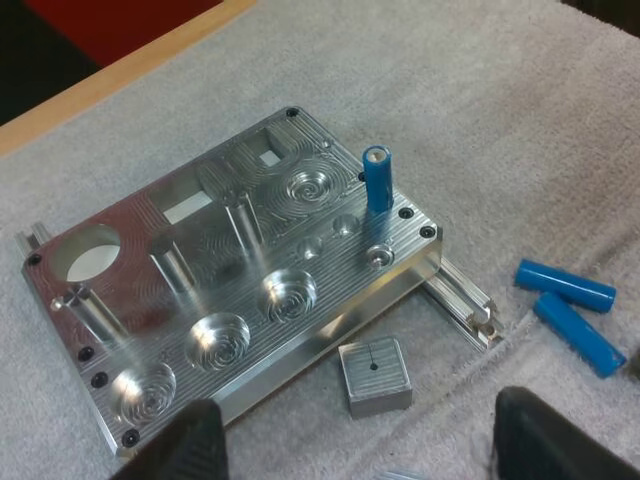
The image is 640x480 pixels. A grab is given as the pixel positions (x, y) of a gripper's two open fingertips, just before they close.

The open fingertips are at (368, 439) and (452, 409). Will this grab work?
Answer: No

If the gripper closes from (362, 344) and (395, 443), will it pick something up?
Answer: No

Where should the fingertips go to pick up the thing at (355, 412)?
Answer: [[319, 418], [430, 349]]

